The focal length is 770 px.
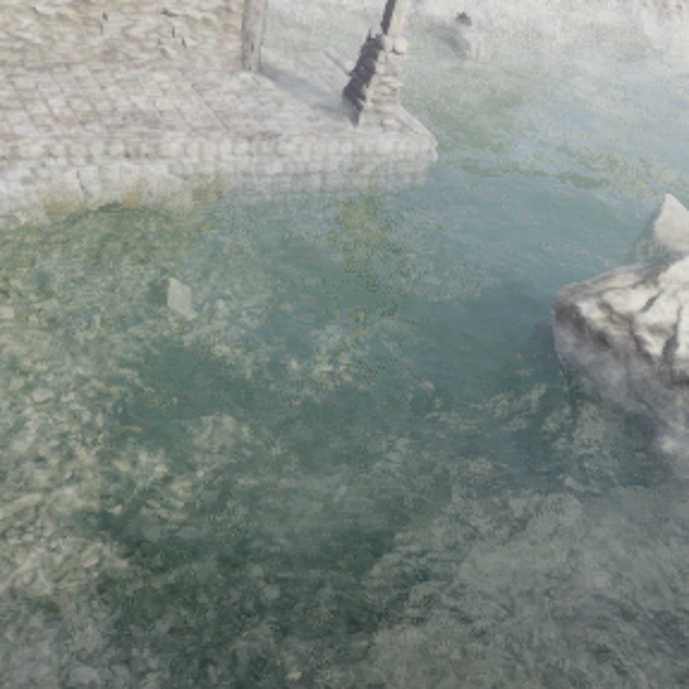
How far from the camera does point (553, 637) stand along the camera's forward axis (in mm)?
7970

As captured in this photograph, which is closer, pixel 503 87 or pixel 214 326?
pixel 214 326

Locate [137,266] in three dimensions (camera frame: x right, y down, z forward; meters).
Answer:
(-3.00, -1.08, 11.40)

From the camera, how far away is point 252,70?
49.4 feet

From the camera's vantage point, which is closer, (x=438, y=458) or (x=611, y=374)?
(x=438, y=458)

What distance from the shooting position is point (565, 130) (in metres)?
17.9

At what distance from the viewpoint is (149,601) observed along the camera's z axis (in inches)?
294

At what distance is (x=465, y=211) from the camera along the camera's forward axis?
47.6 feet

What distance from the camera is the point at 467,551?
8.68m

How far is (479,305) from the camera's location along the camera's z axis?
41.0ft

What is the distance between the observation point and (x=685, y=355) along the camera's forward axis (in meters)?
10.1

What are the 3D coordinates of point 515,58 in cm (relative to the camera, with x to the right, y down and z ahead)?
(433, -707, 1967)

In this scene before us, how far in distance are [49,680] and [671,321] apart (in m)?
8.73

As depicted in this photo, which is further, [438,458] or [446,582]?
[438,458]

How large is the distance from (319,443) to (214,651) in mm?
3060

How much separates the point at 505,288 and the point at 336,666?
760 centimetres

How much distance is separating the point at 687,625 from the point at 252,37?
12188 millimetres

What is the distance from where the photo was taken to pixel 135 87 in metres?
13.3

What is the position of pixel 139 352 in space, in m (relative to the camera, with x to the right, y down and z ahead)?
(-2.66, 0.15, 10.13)

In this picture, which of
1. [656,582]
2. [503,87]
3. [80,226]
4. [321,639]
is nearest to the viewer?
[321,639]

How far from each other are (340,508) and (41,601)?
3.31 metres

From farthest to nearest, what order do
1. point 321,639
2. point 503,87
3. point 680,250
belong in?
point 503,87
point 680,250
point 321,639

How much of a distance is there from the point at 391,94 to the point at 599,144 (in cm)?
619
